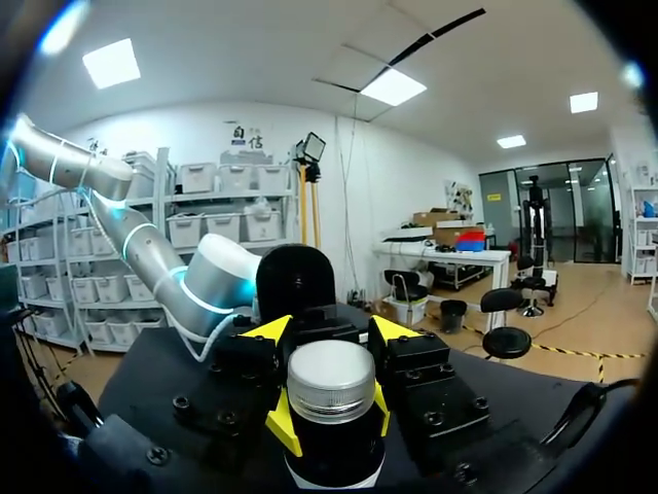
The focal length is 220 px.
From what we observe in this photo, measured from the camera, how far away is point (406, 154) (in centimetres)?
308.5

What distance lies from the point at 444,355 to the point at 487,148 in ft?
15.973

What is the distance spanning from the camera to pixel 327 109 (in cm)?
240.6

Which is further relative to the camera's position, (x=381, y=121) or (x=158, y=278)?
(x=381, y=121)

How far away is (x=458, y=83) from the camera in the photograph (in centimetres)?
163.0

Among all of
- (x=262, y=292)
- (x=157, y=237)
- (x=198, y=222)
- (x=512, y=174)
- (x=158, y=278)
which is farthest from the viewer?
(x=512, y=174)

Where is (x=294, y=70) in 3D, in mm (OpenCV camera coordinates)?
(-385, -1683, 1603)

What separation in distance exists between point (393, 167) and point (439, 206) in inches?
47.85

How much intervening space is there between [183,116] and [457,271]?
393.4cm

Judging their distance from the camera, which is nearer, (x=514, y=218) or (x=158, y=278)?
(x=158, y=278)

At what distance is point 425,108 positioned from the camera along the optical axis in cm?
229.3

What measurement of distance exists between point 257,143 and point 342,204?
1.221 m

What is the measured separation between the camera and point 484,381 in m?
0.229

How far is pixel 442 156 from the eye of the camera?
3.566m

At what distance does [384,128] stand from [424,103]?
0.811 m

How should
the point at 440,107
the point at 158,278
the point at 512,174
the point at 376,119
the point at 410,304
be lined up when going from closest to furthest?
the point at 158,278
the point at 410,304
the point at 440,107
the point at 376,119
the point at 512,174

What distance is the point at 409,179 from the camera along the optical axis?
309.6 centimetres

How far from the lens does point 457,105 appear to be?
208.8 centimetres

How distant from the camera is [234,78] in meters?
1.545

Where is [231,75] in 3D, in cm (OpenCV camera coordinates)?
(-100.8, -164.9, 148.7)

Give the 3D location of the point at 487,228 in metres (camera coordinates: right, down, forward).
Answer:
(2.784, -0.251, 3.207)

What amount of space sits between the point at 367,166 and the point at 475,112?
1.831 metres

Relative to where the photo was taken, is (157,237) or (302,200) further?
(302,200)
